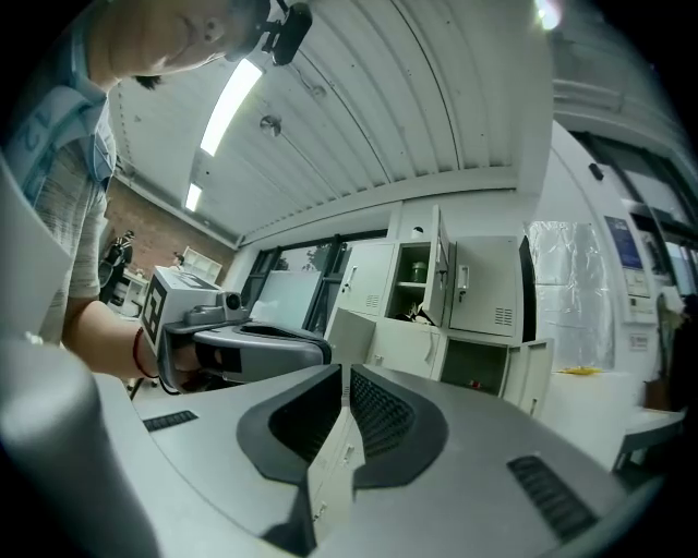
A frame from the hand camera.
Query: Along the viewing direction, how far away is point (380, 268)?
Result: About 88.2 centimeters
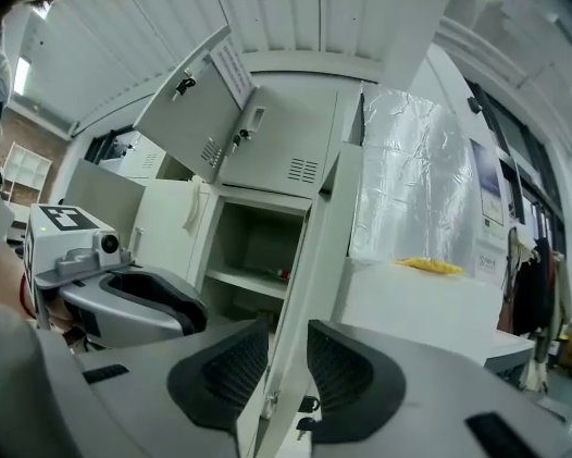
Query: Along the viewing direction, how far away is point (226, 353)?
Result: About 6.3 centimeters
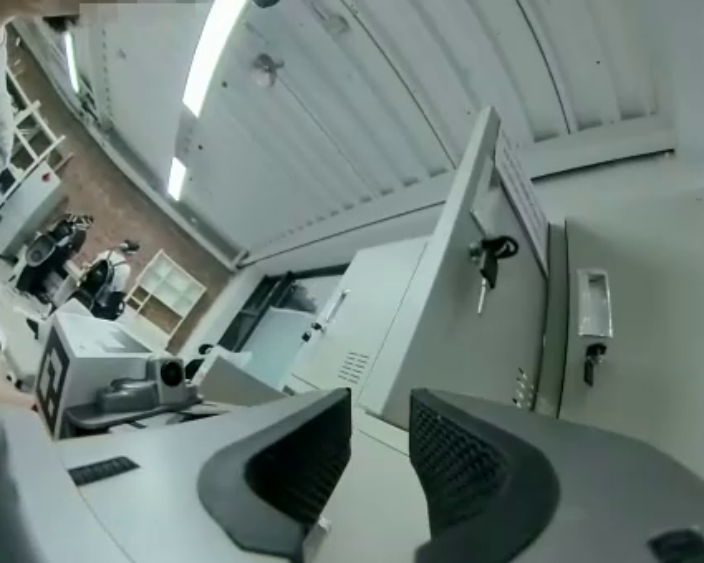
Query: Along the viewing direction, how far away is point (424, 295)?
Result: About 14.7 centimeters
